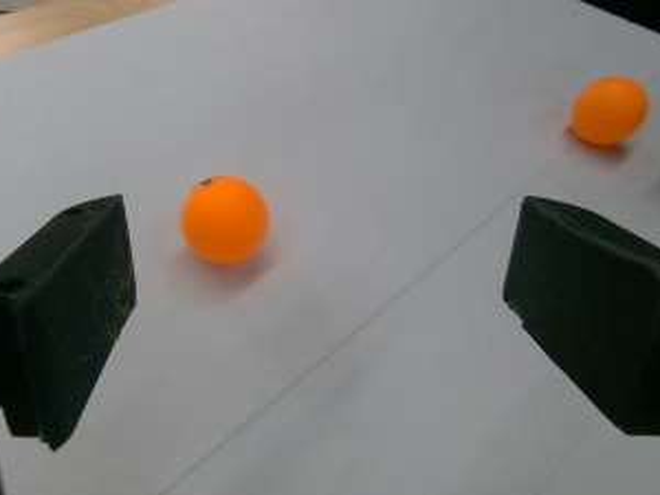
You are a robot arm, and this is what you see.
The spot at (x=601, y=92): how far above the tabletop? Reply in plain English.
Measured up from the tabletop, the spot at (x=601, y=92) is at 3.4 cm.

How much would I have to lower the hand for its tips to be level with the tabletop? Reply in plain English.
To bring its tips level with the tabletop, the hand must descend 10.3 cm.

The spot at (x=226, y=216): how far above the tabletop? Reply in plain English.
Relative to the tabletop, the height of the spot at (x=226, y=216) is 3.3 cm.

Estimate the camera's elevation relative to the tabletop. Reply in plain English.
The lens's height over the tabletop is 18.6 cm.

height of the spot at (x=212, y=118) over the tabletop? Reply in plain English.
Measured up from the tabletop, the spot at (x=212, y=118) is at 0.0 cm.

